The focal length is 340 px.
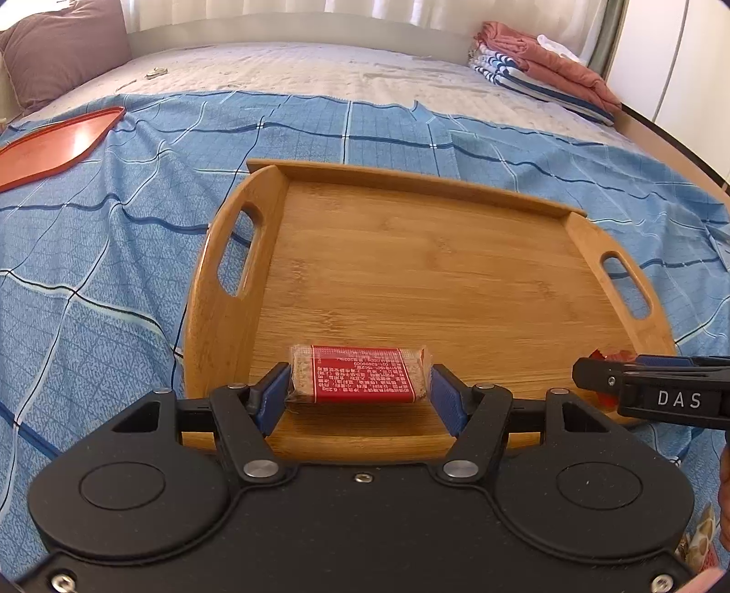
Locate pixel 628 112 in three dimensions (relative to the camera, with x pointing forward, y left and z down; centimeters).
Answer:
(91.6, -106.0, -69.9)

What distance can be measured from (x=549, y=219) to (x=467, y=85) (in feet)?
2.50

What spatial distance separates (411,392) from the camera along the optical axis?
14.3cm

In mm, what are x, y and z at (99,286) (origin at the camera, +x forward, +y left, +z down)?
(184, 183, 0)

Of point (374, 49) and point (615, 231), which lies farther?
point (374, 49)

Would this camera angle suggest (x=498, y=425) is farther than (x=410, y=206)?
No

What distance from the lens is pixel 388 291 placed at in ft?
0.72

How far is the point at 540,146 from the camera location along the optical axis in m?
0.51

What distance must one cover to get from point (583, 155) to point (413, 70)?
573 millimetres

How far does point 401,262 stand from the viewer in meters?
0.24

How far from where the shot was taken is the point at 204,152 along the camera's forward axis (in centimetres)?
32.9

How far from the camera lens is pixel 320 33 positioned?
1081mm

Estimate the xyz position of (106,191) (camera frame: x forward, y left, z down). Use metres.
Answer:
(0.257, 0.256, -0.095)

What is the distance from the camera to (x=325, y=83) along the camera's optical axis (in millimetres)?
615

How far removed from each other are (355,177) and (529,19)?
1507mm

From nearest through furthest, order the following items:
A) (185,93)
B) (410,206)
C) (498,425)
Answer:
(498,425), (410,206), (185,93)

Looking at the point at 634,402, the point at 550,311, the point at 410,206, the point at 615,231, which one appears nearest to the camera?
the point at 634,402

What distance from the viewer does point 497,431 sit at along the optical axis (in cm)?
7.2

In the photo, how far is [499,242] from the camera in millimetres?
278

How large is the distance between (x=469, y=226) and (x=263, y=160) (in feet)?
0.63

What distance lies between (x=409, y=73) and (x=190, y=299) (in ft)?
3.09

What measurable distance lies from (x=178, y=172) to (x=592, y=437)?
1.139 feet

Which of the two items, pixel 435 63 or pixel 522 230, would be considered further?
pixel 435 63
